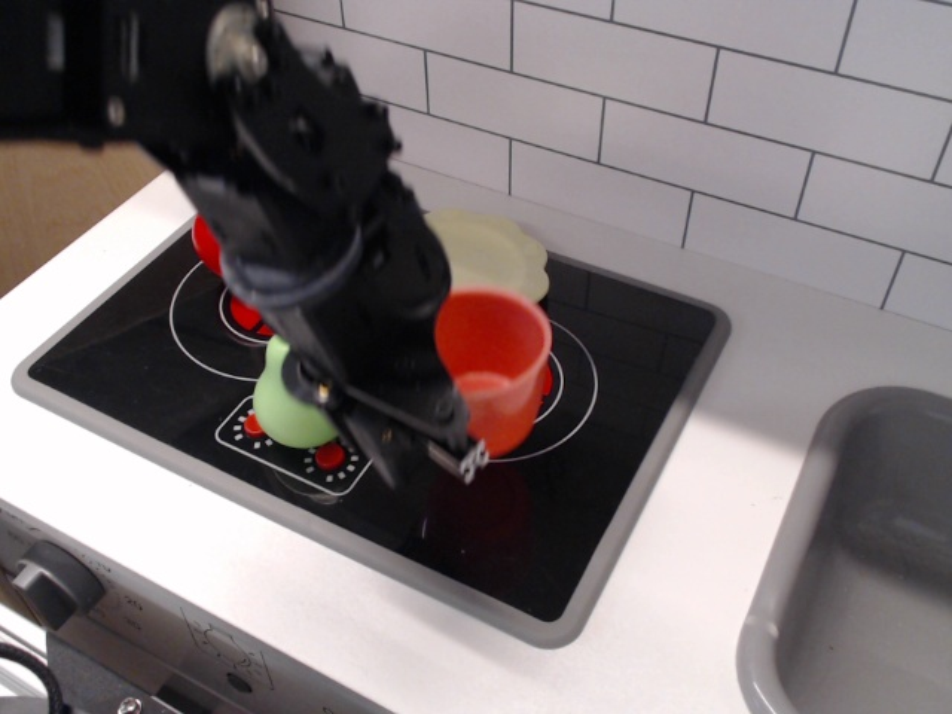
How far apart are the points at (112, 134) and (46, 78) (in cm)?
1.4
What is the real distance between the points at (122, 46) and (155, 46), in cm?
0.7
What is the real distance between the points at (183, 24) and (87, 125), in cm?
2.6
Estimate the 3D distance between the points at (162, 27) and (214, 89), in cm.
1.7
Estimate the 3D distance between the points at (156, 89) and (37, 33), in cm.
2.2
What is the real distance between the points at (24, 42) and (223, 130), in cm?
4.4
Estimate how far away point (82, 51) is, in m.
0.158
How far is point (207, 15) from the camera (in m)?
0.172
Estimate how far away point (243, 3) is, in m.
0.179
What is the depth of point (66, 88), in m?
0.156
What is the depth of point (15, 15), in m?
0.144
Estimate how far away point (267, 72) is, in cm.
18.3
